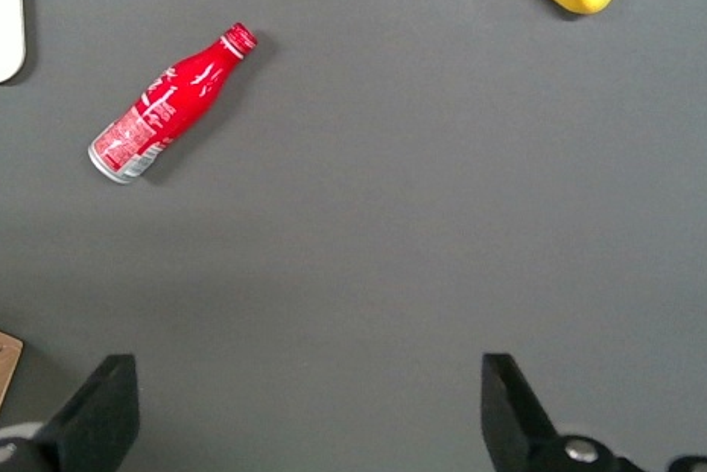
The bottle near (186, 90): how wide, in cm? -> roughly 5.0 cm
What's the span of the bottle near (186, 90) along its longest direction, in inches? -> roughly 7.4 in
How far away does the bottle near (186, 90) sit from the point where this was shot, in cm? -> roughly 52.7 cm
